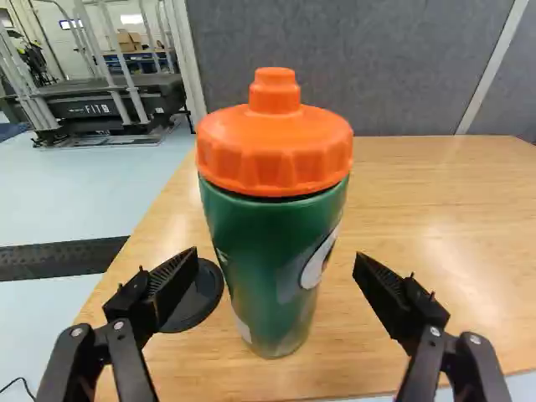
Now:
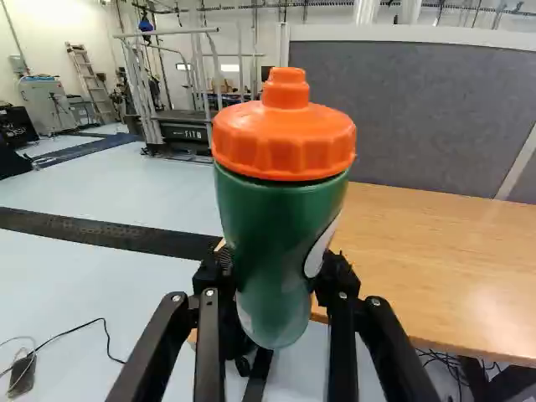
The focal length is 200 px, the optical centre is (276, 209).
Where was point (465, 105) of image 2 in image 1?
[427, 14]
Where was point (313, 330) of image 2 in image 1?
hidden
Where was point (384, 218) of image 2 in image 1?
[355, 178]
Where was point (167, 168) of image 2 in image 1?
[74, 159]
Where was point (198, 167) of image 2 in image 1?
[115, 151]
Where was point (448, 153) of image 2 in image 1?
[409, 84]
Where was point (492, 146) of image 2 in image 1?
[456, 70]
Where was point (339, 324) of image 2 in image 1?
on the gripper
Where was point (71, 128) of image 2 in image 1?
out of view
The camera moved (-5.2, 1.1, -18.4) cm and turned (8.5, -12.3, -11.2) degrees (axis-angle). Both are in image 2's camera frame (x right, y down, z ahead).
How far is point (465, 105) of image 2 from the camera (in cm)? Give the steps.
In image 1: (427, 14)
Lens distortion: too large to triangulate
Depth by eye ≈ 59.5 cm
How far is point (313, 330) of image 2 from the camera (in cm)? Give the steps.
In image 1: hidden, so can't triangulate
Depth by eye ≈ 90.1 cm
